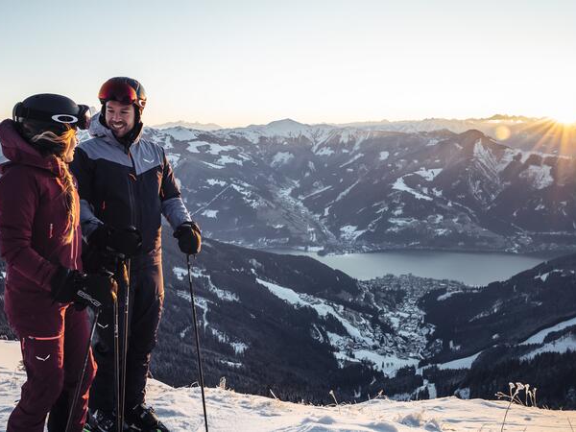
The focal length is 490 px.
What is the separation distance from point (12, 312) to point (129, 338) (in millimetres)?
1401

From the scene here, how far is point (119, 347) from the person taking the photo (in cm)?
461

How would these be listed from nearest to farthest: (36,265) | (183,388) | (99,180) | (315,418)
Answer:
(36,265) → (99,180) → (315,418) → (183,388)

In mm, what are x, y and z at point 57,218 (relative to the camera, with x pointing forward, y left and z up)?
(3851, 1899, -19)

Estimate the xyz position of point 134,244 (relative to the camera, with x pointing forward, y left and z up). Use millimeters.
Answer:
(4118, 1329, -244)

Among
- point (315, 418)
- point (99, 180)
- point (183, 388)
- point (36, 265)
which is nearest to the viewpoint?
point (36, 265)

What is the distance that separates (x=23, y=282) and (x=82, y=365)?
971 mm

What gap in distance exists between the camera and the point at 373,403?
861 cm

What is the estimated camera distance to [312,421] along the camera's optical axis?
5.89 metres

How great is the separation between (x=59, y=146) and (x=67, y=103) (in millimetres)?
375

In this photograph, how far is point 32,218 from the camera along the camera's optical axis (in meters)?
3.61

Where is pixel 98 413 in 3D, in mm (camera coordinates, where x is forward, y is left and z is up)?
(4707, 1892, -1965)

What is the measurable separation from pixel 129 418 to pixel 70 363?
122 centimetres

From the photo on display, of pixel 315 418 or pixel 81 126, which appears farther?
pixel 315 418

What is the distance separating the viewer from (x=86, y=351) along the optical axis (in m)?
4.07

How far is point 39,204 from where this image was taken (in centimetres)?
373

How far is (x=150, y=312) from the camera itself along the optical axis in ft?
16.0

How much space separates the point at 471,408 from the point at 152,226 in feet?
19.8

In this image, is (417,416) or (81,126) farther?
(417,416)

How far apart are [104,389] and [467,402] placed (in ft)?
20.7

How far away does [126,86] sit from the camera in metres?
4.64

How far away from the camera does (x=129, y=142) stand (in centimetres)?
481

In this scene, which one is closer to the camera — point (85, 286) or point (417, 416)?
point (85, 286)
